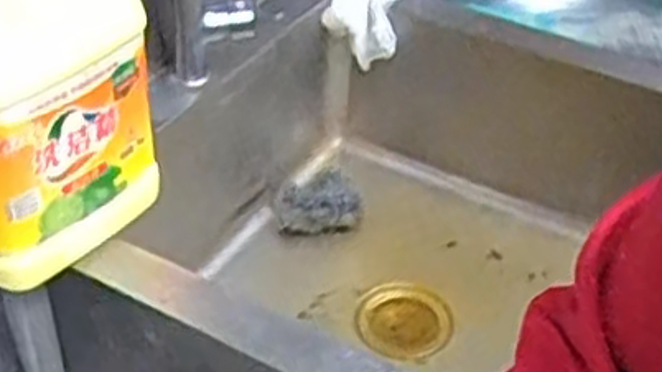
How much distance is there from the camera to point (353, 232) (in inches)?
52.90

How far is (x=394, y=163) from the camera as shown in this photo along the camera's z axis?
4.693ft

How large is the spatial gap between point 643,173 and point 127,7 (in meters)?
0.816

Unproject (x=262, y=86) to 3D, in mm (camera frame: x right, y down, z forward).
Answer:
(-87, -128, 1281)

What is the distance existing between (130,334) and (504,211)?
64.6 cm

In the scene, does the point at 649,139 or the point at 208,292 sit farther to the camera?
the point at 649,139

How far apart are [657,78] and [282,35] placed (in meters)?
0.648

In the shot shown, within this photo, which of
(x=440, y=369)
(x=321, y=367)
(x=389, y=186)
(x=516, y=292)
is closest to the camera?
(x=321, y=367)

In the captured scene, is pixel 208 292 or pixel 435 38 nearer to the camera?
pixel 208 292

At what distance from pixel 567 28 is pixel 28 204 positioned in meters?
0.991

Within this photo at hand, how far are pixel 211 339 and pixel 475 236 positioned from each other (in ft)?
1.926

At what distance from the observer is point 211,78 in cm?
116.6

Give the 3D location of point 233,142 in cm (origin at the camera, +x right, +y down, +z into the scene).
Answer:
(-12.4, -5.5, 126.5)

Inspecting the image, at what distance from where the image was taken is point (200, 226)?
1270 mm

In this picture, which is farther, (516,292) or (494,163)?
(494,163)

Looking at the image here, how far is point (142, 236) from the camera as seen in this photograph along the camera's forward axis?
119.0cm

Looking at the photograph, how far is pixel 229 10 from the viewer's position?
113.9 cm

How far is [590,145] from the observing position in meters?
1.454

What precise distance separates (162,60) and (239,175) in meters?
0.216

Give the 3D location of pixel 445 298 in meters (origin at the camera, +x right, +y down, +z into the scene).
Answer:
(0.144, 0.142, 1.261)

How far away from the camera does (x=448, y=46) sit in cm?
147.2

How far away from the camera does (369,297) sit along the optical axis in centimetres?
126.5

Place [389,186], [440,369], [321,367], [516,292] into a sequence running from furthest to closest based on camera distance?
[389,186], [516,292], [440,369], [321,367]
